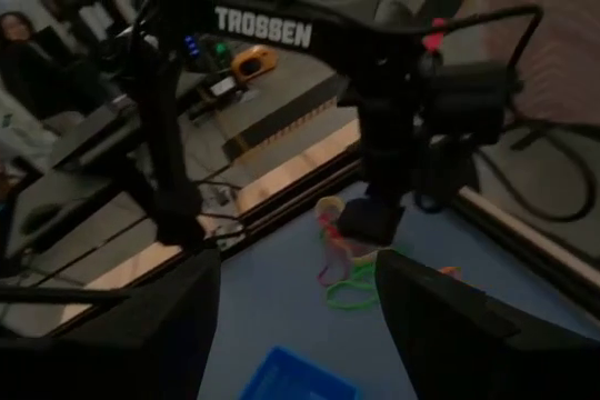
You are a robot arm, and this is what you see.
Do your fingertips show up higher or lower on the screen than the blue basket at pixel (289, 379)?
higher

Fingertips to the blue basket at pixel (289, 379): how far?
35.0 cm

